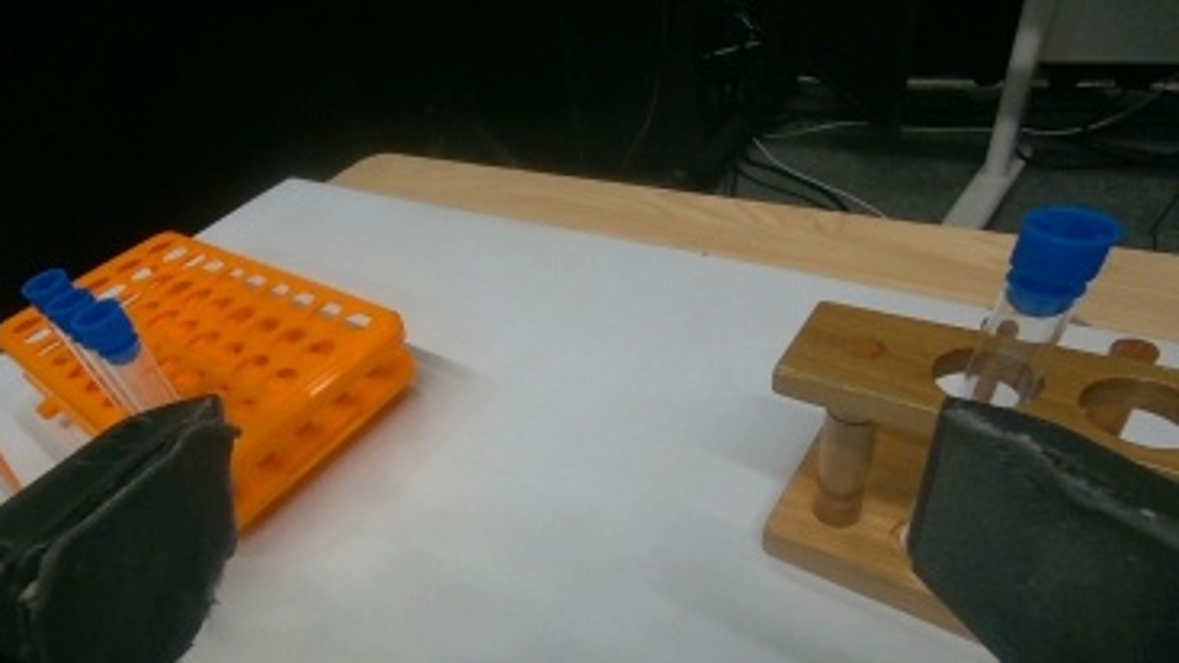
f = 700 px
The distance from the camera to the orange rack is 33.0 cm.
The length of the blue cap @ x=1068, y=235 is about 2.2 cm.
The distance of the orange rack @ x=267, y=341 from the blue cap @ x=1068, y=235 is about 29.4 cm.
